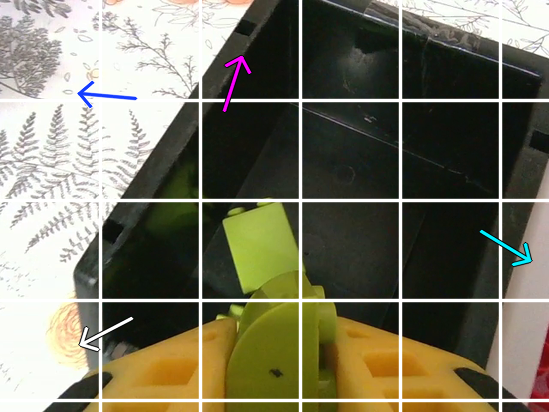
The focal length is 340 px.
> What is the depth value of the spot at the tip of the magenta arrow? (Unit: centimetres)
Maybe 12.4 cm.
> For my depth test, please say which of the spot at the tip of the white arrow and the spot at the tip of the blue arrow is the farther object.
Probably the spot at the tip of the blue arrow.
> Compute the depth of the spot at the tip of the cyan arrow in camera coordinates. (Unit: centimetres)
It's roughly 9.8 cm from the lens.
